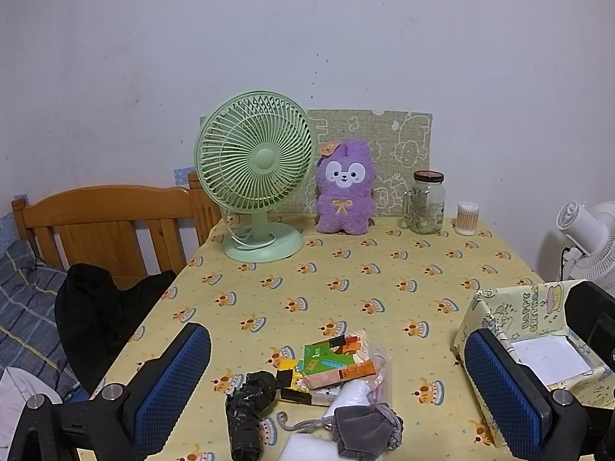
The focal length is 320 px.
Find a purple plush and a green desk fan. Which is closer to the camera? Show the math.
Purple plush: pixel (345, 194), depth ≈ 70.8 cm
Green desk fan: pixel (256, 181), depth ≈ 51.4 cm
Depths: 51.4 < 70.8
Answer: green desk fan
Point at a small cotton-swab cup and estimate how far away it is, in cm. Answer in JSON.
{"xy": [467, 218], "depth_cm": 71.8}
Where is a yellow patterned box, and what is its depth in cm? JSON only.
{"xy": [523, 319], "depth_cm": 34.3}
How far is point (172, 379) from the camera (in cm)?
7.9
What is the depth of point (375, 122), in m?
0.747
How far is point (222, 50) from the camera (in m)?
0.658
